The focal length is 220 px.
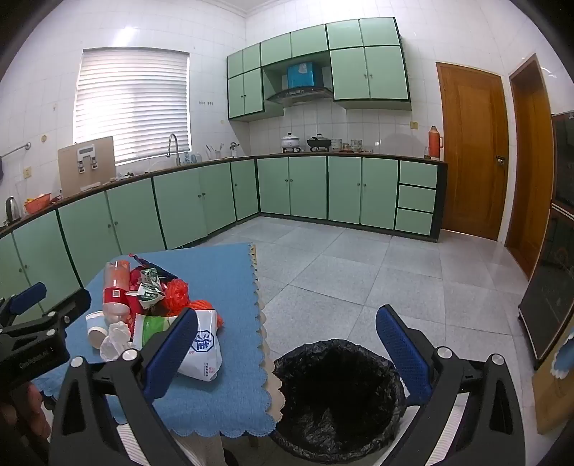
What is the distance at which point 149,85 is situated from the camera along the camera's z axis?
5.095 feet

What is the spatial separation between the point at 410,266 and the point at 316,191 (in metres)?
1.27

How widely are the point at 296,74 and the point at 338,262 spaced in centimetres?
225.3

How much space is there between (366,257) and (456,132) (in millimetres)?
1839

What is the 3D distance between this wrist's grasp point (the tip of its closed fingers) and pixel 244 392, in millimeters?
214

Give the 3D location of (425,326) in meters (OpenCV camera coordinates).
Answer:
(0.707, 0.426, 0.918)

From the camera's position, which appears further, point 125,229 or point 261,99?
point 261,99

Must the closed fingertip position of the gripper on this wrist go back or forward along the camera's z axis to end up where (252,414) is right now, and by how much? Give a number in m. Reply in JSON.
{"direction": "forward", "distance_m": 0.090}

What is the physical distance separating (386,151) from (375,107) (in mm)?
549

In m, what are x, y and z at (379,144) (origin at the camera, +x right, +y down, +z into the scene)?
(1.070, -1.168, 2.224)

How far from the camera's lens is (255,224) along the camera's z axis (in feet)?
8.45

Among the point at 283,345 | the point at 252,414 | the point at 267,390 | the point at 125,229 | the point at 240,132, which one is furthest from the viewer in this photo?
the point at 240,132

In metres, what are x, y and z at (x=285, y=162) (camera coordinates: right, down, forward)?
(-0.035, -0.924, 2.374)

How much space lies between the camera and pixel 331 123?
95.25 inches

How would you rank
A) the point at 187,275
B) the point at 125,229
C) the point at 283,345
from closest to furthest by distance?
the point at 187,275
the point at 283,345
the point at 125,229

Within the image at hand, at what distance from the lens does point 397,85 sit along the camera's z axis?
58.95 inches

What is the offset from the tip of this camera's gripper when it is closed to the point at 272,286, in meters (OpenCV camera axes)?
(-0.101, 0.232, 1.259)

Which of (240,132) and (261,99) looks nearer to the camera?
(261,99)

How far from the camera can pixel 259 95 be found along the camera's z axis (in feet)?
7.51

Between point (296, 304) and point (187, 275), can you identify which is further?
point (296, 304)

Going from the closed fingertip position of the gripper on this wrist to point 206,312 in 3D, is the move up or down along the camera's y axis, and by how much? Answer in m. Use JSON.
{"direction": "down", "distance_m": 0.066}

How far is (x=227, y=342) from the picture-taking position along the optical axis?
335 millimetres

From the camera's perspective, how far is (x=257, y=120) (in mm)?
2937

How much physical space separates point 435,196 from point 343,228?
1033 mm

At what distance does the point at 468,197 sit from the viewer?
72.84 inches

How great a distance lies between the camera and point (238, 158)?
7.775 feet

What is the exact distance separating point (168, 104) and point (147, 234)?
154.4 centimetres
